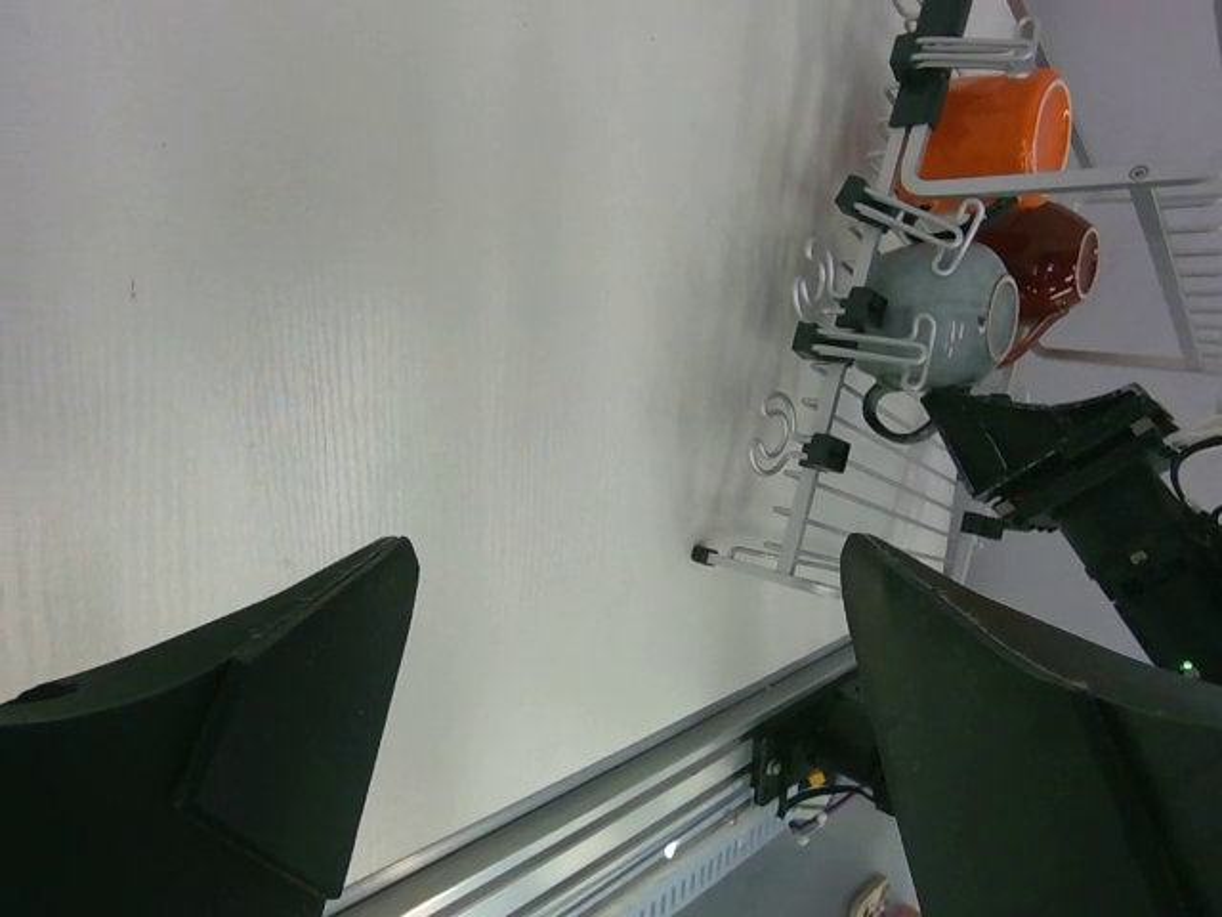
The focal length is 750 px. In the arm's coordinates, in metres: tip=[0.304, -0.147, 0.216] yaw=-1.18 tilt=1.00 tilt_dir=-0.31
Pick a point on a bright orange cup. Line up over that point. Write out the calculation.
Bright orange cup: at (1007, 125)
Going straight down, the gripper lands at: (265, 449)
Offset right in the image ≈ 0.406 m
Offset up in the image ≈ 0.167 m
Image right, in the arm's axes = (cos(yaw), sin(yaw)) = (cos(-1.18), sin(-1.18)) = (0.381, -0.925)
Image up, in the arm's axes = (-sin(yaw), cos(yaw)) = (0.925, 0.381)
Move = offset right × image right + offset up × image up = 0.406 × (0.381, -0.925) + 0.167 × (0.925, 0.381) = (0.309, -0.312) m
New position = tip + move = (0.304, -0.147) + (0.309, -0.312) = (0.613, -0.459) m
Distance to move = √(0.309² + (-0.312)²) = 0.439 m
Already lined up (within 0.02 m)? 0.439 ≥ 0.02, so no
